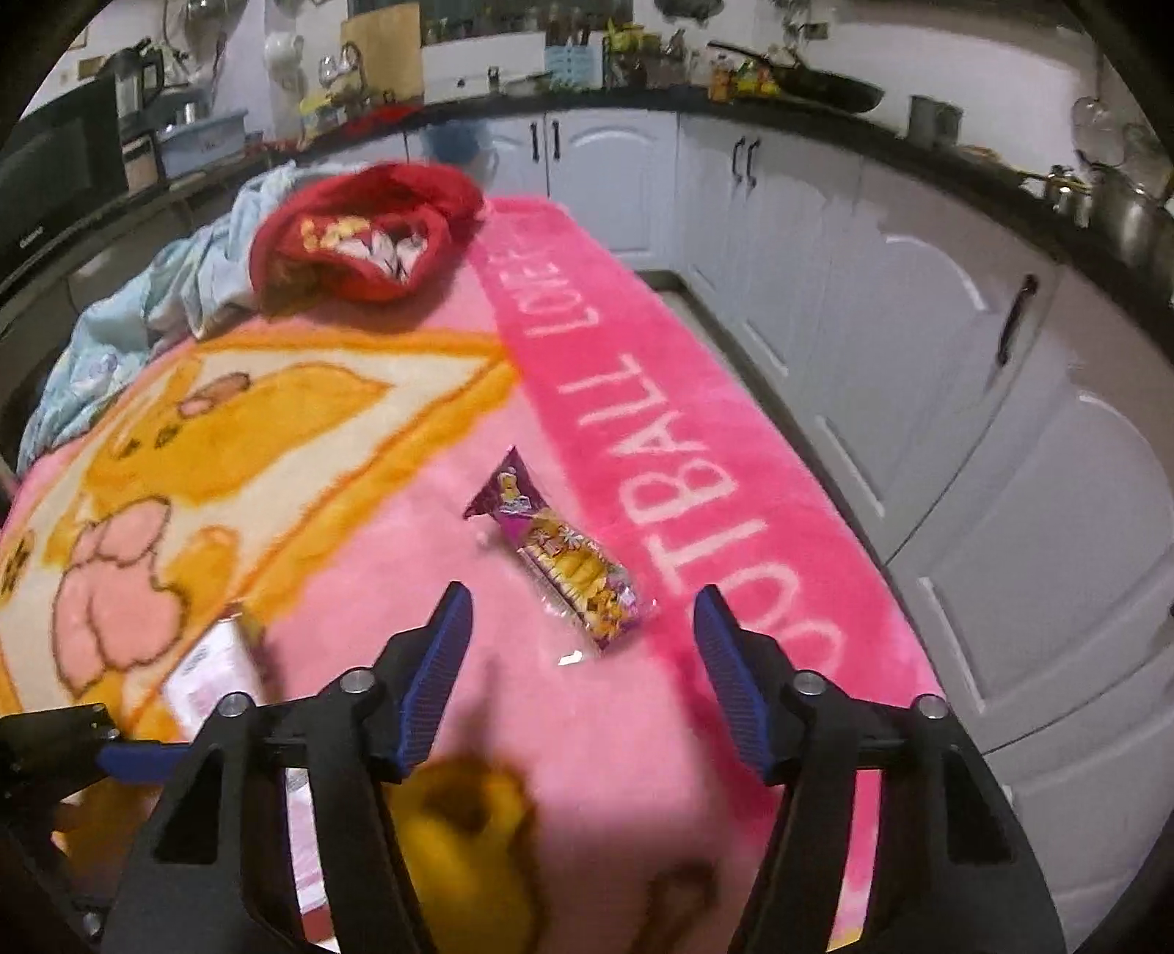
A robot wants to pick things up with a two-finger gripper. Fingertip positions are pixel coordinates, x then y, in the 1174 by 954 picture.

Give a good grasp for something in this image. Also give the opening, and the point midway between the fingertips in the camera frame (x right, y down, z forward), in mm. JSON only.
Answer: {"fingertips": [[468, 593], [595, 491]], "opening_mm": 66, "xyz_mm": [-18, 22, 170]}

